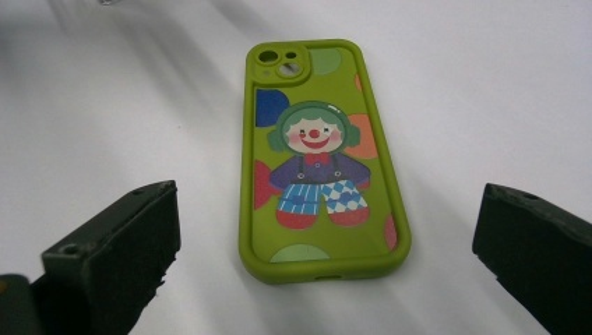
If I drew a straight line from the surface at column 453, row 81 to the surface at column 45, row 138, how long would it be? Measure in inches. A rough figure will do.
~10 in.
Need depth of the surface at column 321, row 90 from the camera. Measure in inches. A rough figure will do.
~7 in.
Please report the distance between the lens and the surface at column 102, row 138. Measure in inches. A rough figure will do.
~7 in.
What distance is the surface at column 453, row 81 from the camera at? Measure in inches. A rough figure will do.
~8 in.
